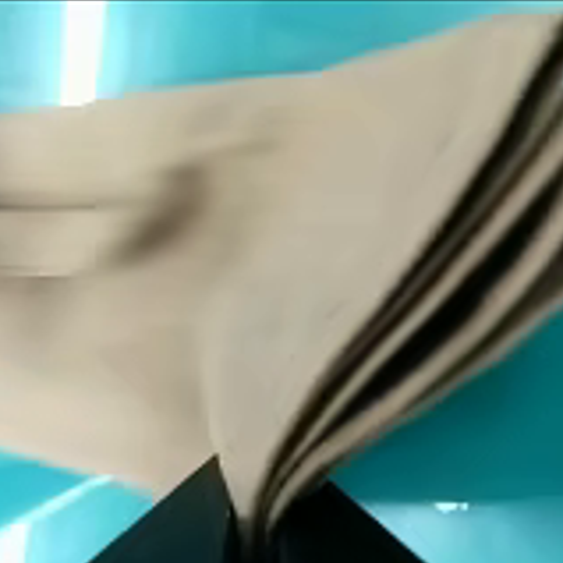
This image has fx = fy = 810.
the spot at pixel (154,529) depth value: 120 mm.
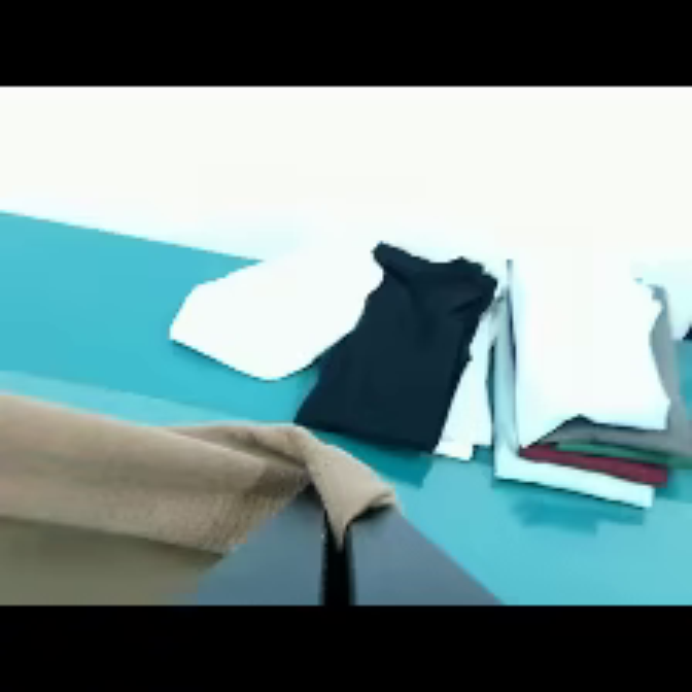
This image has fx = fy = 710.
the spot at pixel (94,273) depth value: 1064 mm.
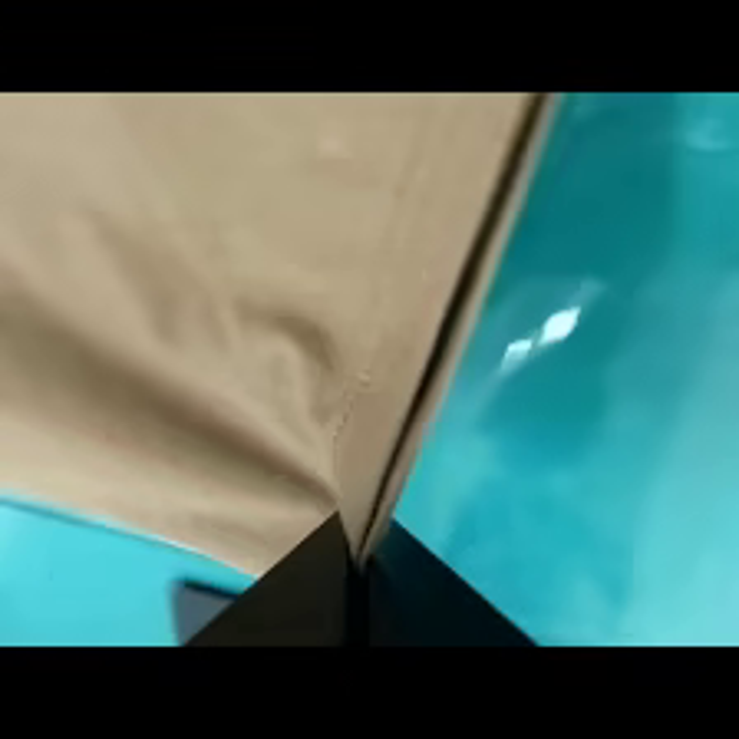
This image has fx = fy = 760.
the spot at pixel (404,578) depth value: 126 mm.
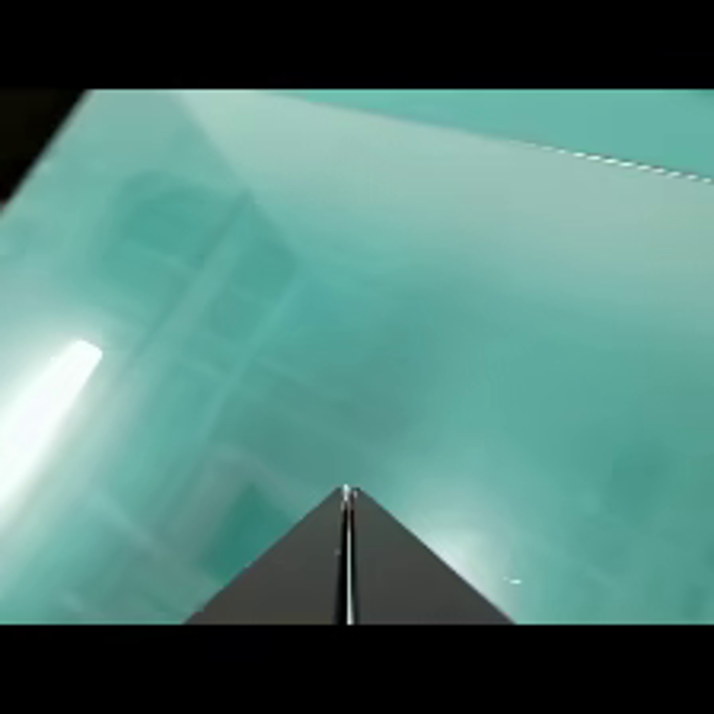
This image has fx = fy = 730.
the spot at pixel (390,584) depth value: 116 mm.
